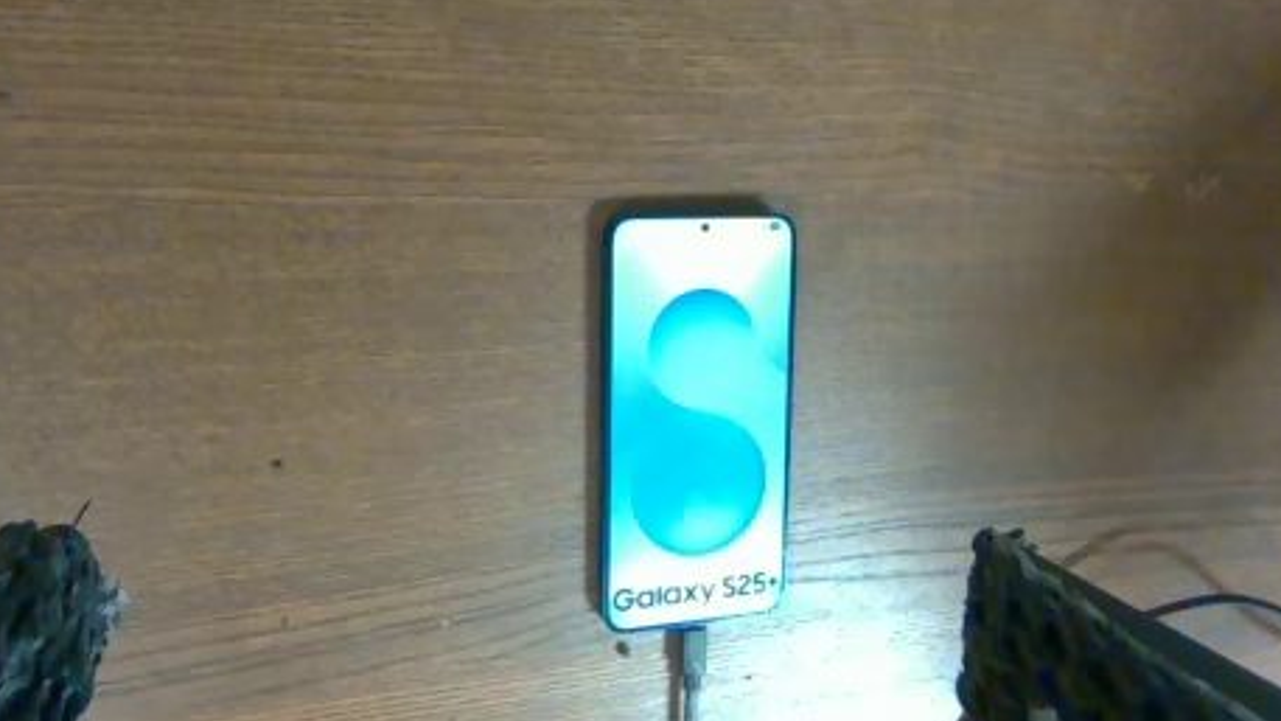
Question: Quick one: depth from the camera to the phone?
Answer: I'd estimate 33.7 cm.

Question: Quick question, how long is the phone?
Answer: Best guess, 15.6 cm.

